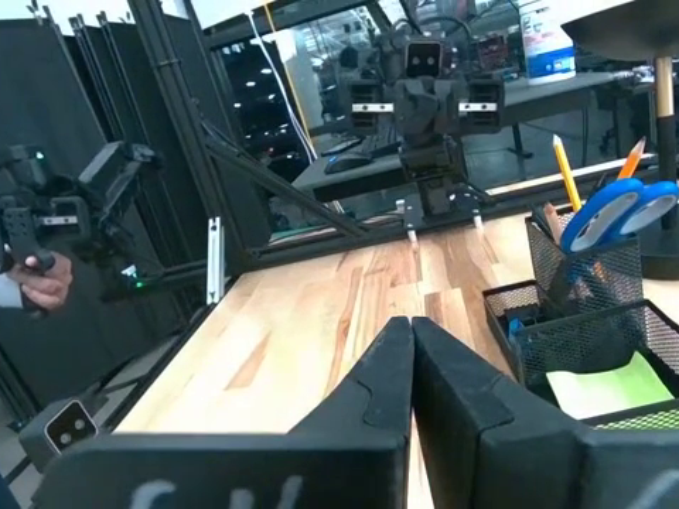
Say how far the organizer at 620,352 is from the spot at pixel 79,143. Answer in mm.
~2483 millimeters
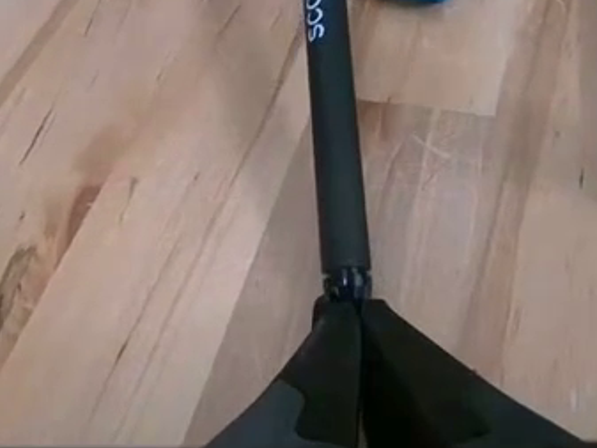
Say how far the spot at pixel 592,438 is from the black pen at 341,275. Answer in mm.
~52 millimeters
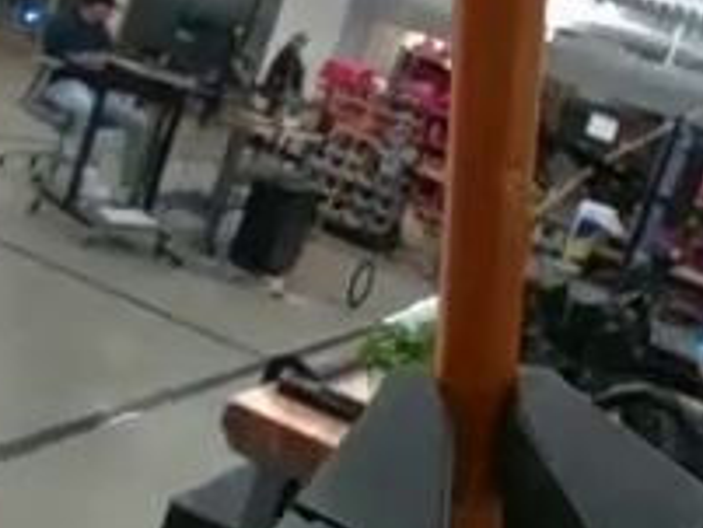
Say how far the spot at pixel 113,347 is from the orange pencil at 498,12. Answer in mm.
~4549 millimeters
